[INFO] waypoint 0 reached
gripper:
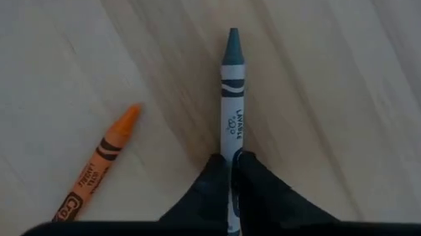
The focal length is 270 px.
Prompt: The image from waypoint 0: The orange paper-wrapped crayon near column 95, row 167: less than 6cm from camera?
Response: no

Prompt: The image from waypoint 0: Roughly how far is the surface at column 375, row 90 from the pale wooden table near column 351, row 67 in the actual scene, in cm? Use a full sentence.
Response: The distance from the surface at column 375, row 90 to the pale wooden table near column 351, row 67 is 1.3cm.

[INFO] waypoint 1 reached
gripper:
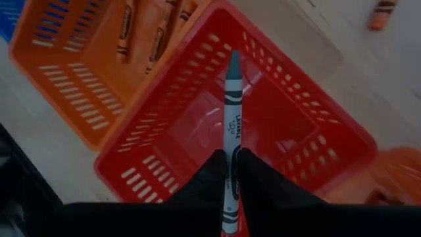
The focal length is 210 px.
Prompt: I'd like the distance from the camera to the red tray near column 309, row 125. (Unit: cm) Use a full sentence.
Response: The distance from the camera to the red tray near column 309, row 125 is 15.3cm.

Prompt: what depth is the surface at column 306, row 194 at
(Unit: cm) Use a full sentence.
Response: Looking through the camera, the surface at column 306, row 194 is about 6.2cm away.

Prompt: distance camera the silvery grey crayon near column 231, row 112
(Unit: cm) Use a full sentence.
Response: The silvery grey crayon near column 231, row 112 is at a depth of 9.6cm.

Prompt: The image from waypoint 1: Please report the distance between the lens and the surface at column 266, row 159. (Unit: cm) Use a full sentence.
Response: Looking through the camera, the surface at column 266, row 159 is about 16.8cm away.

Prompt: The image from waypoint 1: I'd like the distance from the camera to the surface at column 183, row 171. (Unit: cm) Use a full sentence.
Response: Along the camera's viewing axis, the surface at column 183, row 171 is 19.6cm out.

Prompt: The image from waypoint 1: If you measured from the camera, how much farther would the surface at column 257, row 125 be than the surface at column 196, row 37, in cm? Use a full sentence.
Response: The difference in camera distance, the surface at column 257, row 125 minus the surface at column 196, row 37, is 4.6cm.

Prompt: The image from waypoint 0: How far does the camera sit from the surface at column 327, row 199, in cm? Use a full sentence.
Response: The distance from the camera to the surface at column 327, row 199 is 11.0cm.

